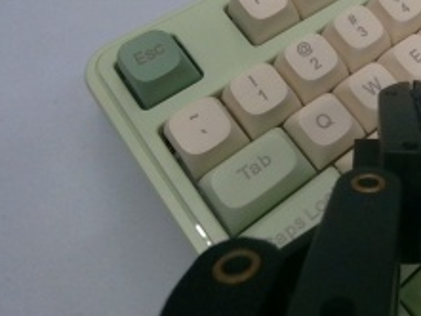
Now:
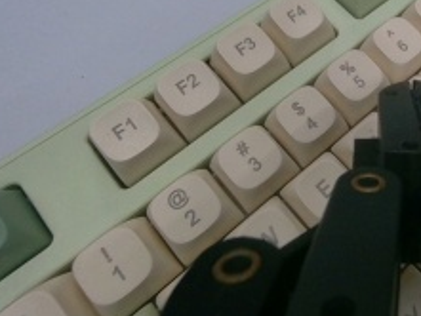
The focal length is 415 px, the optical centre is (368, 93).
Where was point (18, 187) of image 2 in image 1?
[174, 37]
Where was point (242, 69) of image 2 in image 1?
out of view
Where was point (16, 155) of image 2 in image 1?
[169, 15]
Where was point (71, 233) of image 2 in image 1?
[216, 73]
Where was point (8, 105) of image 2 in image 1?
[133, 1]
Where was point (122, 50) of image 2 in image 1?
out of view
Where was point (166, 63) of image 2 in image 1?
out of view
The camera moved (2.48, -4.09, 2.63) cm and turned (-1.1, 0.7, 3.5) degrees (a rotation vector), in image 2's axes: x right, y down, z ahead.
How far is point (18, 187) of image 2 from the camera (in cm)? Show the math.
Match in image 1: (174, 37)
Lens distortion: too large to triangulate
Depth by eye ≈ 10.7 cm
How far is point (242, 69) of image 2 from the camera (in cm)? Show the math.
Match in image 1: out of view, so can't triangulate
Depth by eye ≈ 11.8 cm
